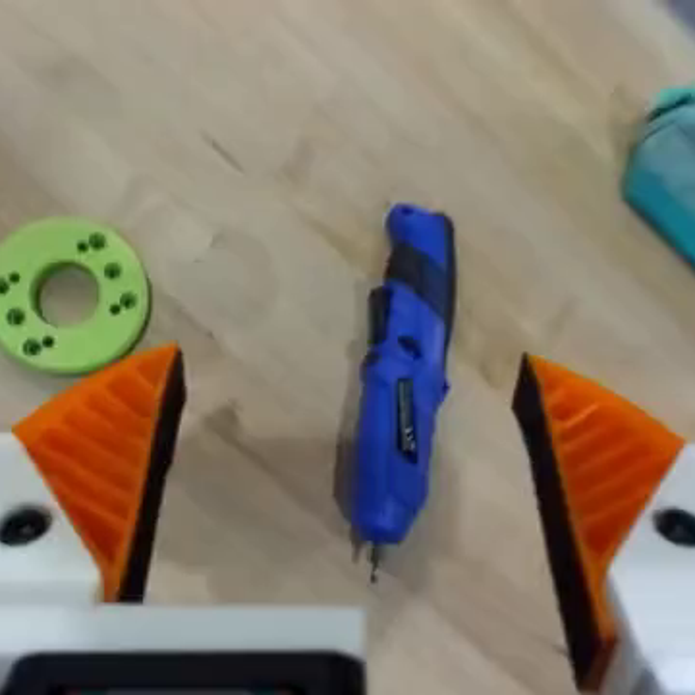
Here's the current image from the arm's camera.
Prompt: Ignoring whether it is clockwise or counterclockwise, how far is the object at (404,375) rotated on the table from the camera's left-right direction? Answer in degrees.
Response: 83

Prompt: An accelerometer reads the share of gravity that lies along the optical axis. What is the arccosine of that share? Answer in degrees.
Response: 15

